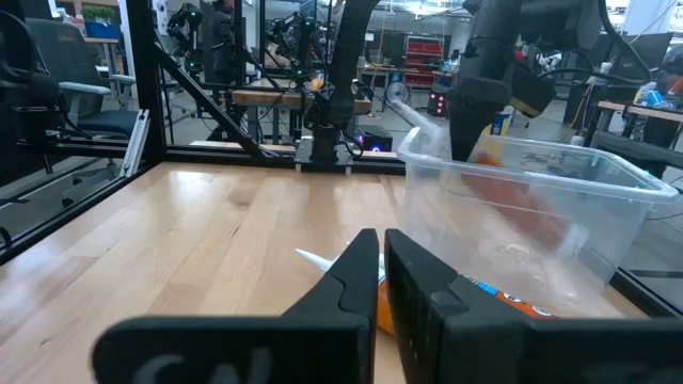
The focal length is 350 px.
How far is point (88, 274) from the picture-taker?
37.6 cm

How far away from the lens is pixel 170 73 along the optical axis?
69.0cm

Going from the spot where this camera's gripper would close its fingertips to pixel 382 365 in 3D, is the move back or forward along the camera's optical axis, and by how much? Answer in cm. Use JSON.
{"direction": "forward", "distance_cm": 18.0}

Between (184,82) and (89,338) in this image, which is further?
(184,82)

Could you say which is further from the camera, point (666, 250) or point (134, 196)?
point (666, 250)

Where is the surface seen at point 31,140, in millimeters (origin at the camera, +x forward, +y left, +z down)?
(743, 669, -114)

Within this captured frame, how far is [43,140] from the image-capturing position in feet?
2.464

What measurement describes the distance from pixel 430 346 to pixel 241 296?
1.070ft

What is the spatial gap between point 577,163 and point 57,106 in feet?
3.173

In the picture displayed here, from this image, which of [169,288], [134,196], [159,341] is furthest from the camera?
[134,196]

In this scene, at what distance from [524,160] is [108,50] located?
4172 mm

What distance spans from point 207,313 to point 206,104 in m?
0.488

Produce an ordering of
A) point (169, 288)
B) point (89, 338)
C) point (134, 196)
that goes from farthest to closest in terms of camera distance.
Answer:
point (134, 196), point (169, 288), point (89, 338)

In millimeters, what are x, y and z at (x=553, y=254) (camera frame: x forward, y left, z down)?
(333, -207, 60)

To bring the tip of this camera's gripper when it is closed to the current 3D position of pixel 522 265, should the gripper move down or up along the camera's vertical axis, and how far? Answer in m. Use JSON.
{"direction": "down", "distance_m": 0.054}

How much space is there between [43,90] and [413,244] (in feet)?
3.001

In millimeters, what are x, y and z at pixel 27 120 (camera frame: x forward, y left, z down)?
(724, 661, -154)

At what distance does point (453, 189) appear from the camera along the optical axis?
34.5 centimetres

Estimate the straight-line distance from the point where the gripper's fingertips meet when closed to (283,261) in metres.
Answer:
0.329

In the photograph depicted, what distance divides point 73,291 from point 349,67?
1.794ft

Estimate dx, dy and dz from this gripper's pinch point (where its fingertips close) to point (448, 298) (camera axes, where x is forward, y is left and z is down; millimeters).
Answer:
(-44, -10, 1)

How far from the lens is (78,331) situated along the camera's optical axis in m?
0.303

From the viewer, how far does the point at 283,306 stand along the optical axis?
0.350 meters

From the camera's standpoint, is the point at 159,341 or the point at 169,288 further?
the point at 169,288

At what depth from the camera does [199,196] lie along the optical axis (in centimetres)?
58.6

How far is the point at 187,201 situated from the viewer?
1.869 ft

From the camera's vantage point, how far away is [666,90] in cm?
237.6
